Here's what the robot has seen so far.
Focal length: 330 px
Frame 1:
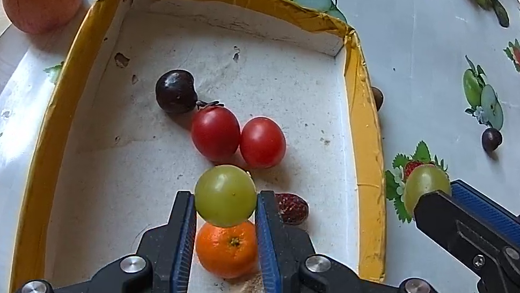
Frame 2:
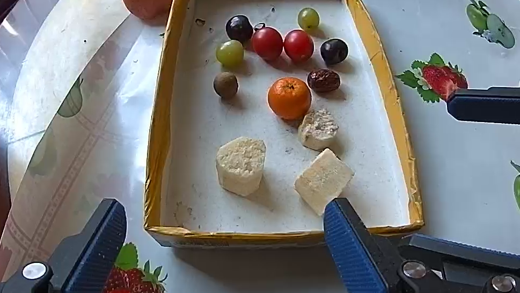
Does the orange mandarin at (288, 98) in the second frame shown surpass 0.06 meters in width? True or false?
False.
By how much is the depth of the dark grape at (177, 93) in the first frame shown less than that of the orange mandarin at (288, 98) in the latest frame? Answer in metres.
0.057
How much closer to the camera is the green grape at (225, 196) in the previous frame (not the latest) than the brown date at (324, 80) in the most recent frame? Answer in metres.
0.166
